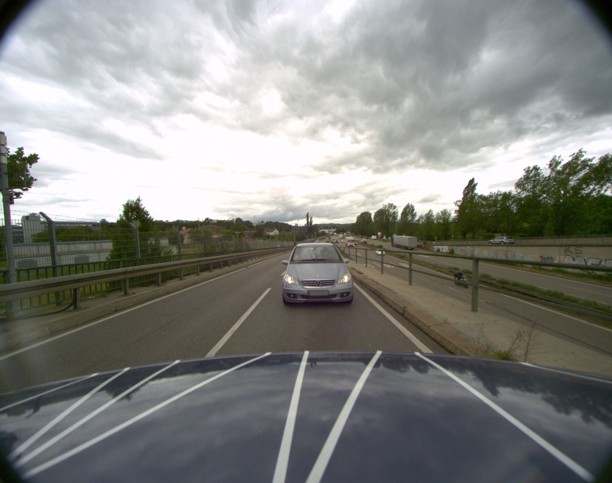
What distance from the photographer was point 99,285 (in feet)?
17.6

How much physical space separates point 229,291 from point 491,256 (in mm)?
50877

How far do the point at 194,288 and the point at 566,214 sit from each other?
65.8 m

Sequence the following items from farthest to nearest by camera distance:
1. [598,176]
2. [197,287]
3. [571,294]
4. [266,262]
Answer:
[598,176] → [571,294] → [266,262] → [197,287]

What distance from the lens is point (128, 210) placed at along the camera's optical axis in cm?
1058

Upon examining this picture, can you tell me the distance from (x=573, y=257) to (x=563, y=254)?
1.29m

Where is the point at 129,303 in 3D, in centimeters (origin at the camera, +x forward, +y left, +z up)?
(593, 489, -164)

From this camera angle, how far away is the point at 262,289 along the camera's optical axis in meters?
8.07

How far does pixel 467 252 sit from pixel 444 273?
2365cm

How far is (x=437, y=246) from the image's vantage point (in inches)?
2371

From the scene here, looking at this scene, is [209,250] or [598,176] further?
[598,176]

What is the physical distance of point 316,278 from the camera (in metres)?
5.15

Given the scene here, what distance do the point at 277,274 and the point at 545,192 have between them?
59.4 meters

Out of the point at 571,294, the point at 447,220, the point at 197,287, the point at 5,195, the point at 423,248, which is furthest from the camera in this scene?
the point at 447,220

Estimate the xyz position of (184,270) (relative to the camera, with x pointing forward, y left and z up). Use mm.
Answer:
(8933, 5082, -1101)

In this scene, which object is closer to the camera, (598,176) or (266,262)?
(266,262)

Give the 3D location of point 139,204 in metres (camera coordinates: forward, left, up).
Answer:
(10.81, 8.44, 1.98)

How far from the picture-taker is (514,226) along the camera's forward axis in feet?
179

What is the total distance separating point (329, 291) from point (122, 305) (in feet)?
18.2

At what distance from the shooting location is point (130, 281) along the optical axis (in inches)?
245

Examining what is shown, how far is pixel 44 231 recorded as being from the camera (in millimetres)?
5126

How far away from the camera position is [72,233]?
5700mm

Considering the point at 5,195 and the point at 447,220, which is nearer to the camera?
the point at 5,195
